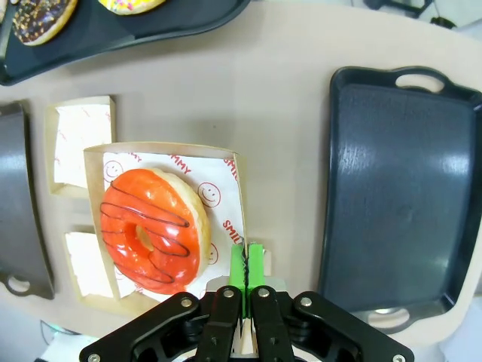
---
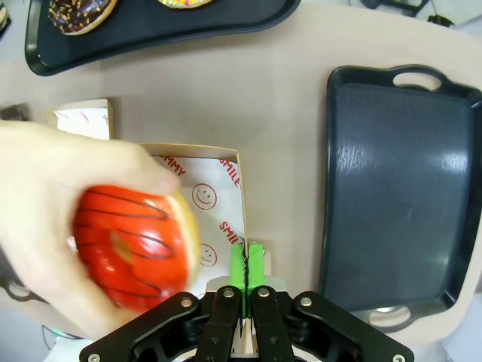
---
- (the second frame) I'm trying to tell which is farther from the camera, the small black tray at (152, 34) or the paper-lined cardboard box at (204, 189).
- The small black tray
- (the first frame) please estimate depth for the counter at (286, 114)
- 34.1 cm
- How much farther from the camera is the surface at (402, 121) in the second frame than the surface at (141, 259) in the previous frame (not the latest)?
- 17.6 cm
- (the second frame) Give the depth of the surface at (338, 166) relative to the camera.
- 35.1 cm
